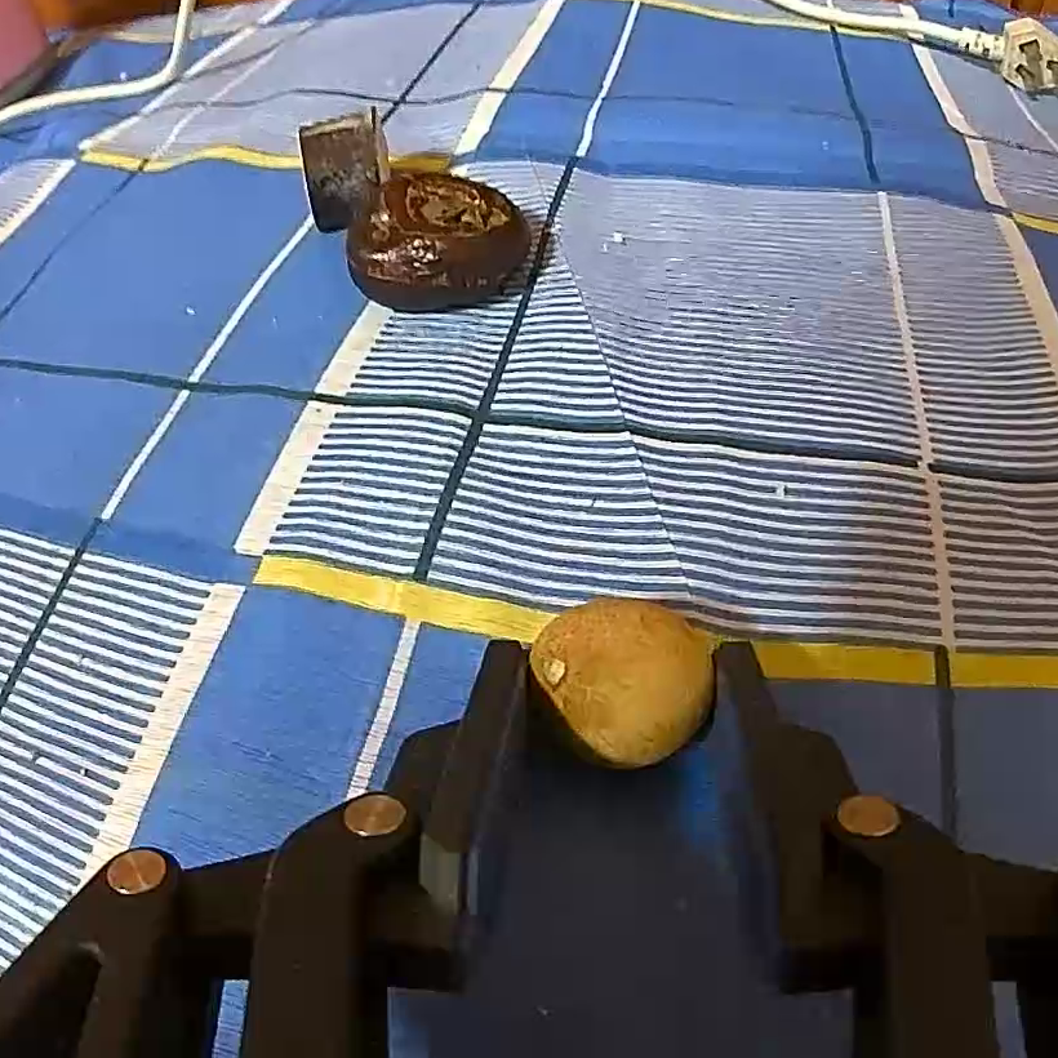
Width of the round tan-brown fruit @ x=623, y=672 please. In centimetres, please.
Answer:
2.3 cm.
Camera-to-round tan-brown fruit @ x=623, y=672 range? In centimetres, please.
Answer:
10.6 cm.
